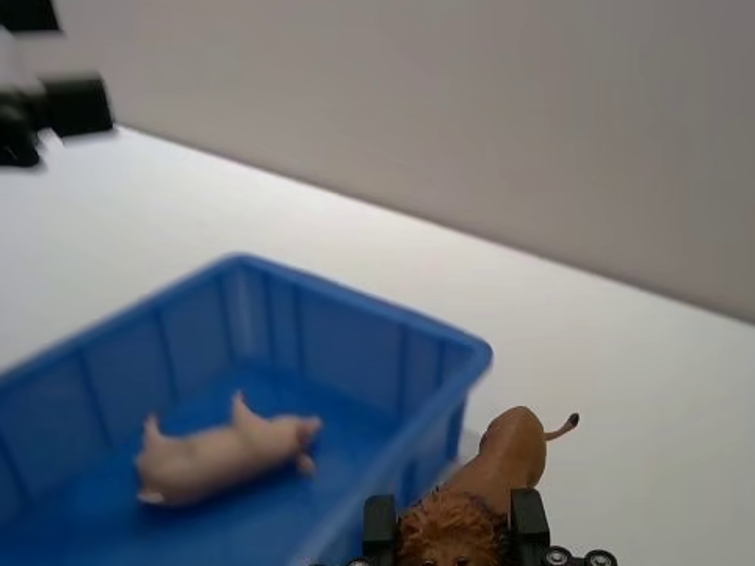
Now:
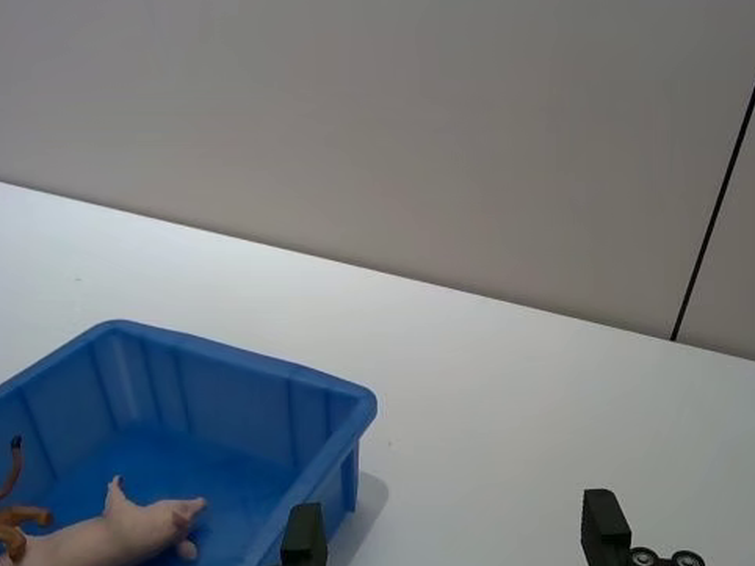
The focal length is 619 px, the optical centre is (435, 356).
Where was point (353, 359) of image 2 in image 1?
[458, 321]
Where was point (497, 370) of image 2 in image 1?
[602, 346]
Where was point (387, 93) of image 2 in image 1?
[517, 58]
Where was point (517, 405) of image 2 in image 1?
[622, 382]
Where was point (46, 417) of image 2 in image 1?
[176, 338]
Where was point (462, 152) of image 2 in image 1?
[587, 123]
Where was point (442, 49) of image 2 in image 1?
[579, 14]
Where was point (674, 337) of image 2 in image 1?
out of view
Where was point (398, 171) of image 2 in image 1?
[518, 139]
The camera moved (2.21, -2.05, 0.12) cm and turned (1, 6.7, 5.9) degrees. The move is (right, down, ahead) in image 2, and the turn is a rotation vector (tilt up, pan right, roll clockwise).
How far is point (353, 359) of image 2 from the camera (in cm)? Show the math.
In image 1: (458, 321)
Lens distortion: small
With the camera's turn undone = (458, 321) rotated by (-1, -6.7, -5.9) degrees = (382, 333)
Disparity in x = 382 - 353 = 29 px
Pixels from centre = 382 - 435 = -53 px
Depth = (focal length × move right - pixels from centre × move ahead) / disparity = (619 × 2.21 - (-53) × 0.12) / 29 = (1367.99 - (-6.36)) / 29 = 1374.35 / 29 = 47.4 cm
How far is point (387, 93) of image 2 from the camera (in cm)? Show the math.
In image 1: (517, 58)
Lens distortion: small
With the camera's turn undone = (517, 58) rotated by (-1, -6.7, -5.9) degrees = (414, 70)
Disparity in x = 414 - 387 = 27 px
Pixels from centre = 414 - 435 = -21 px
Depth = (focal length × move right - pixels from centre × move ahead) / disparity = (619 × 2.21 - (-21) × 0.12) / 27 = (1367.99 - (-2.52)) / 27 = 1370.51 / 27 = 50.8 cm
